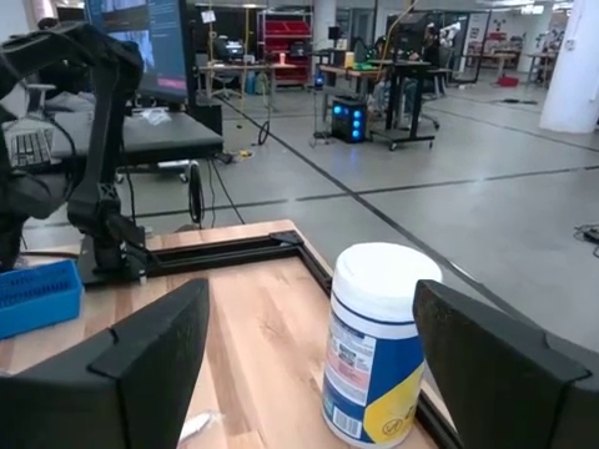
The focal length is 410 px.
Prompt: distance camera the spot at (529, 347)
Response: 0.07 m

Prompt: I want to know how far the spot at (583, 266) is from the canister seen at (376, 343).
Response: 2.83 m

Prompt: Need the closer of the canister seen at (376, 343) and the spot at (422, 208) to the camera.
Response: the canister seen at (376, 343)

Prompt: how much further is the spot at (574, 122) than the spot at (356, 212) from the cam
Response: 2.21 m

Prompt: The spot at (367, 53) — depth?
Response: 5.13 m

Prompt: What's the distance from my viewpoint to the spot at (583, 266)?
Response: 2.64 m

